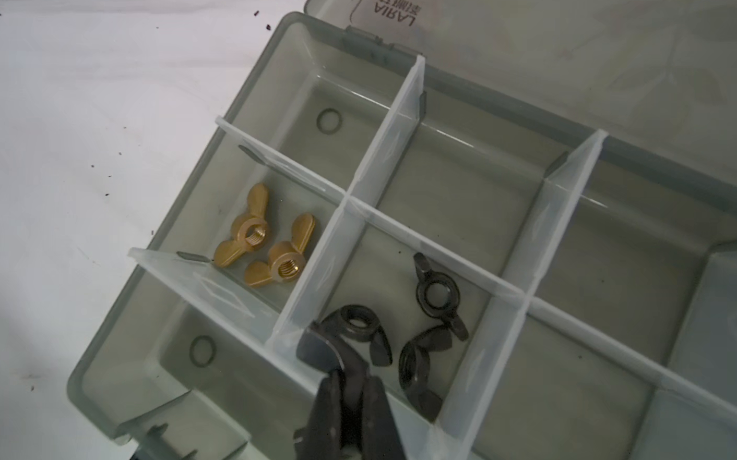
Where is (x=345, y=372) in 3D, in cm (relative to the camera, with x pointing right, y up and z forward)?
(-0.6, -3.4, 9.4)

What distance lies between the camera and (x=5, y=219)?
228mm

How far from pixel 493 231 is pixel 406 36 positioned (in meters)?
0.108

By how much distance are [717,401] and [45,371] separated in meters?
0.312

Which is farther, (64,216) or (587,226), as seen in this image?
(64,216)

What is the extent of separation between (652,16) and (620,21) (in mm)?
15

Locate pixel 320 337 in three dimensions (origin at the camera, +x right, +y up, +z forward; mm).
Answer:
(-14, -27, 98)

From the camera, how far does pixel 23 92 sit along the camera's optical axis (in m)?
0.244

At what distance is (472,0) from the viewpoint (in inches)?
7.78

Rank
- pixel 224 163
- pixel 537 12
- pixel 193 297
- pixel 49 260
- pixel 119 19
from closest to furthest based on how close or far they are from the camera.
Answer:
pixel 193 297
pixel 224 163
pixel 537 12
pixel 49 260
pixel 119 19

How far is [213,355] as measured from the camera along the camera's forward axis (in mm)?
193

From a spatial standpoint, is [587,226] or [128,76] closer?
[587,226]

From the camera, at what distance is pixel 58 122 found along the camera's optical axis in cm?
23.5

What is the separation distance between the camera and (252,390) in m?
0.187

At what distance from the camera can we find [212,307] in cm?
13.6

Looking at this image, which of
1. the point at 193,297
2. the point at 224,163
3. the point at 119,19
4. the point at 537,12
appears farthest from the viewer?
the point at 119,19

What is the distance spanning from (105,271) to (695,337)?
0.302 meters

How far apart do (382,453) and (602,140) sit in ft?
0.404

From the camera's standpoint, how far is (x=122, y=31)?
0.240 metres

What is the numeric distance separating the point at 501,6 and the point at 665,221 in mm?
133

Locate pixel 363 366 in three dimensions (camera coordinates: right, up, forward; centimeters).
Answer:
(-0.2, -3.3, 9.7)

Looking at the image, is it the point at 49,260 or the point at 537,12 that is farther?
the point at 49,260

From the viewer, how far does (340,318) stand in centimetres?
17.0
